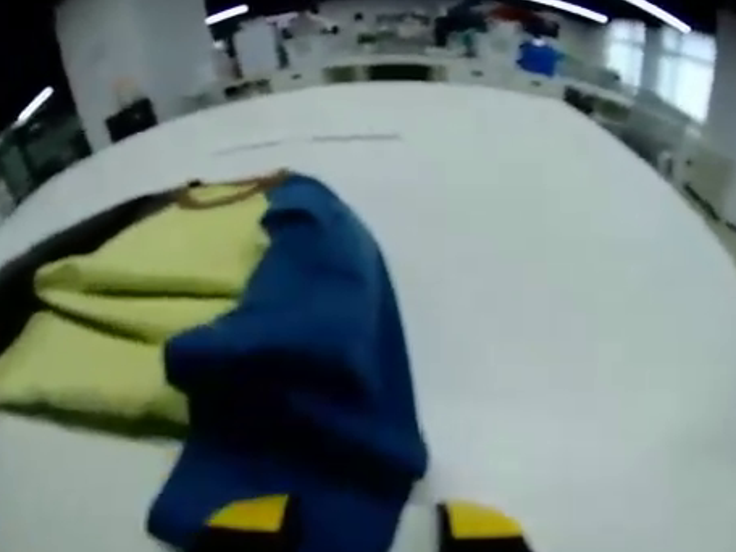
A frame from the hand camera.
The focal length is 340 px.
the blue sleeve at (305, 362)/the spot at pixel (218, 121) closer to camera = The blue sleeve at (305, 362)
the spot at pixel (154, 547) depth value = 8.6 cm
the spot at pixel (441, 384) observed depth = 14.5 cm
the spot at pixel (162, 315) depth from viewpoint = 19.1 cm
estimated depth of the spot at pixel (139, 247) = 27.6 cm
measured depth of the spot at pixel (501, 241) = 23.0 cm
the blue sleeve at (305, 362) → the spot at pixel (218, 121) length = 84.6 cm
